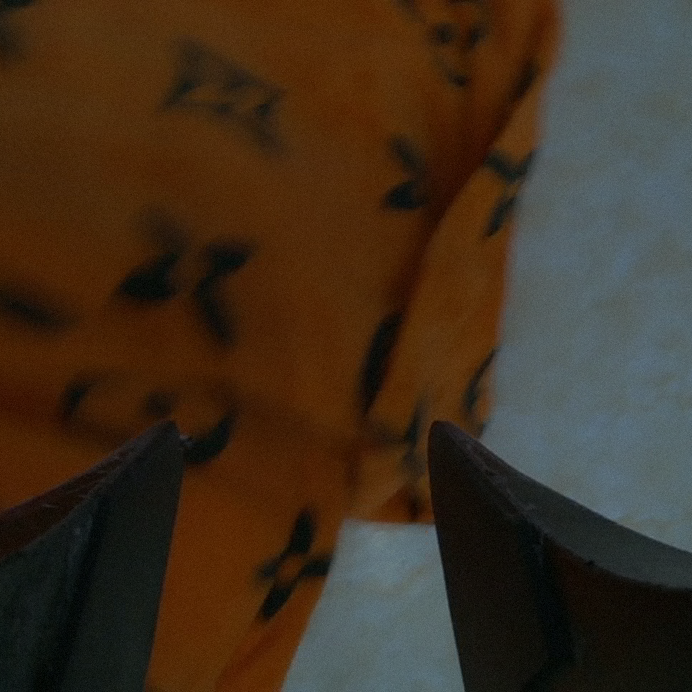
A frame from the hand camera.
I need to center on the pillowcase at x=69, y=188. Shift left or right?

Should be left.

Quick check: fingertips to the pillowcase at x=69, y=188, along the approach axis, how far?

I'd say 0.094 meters.

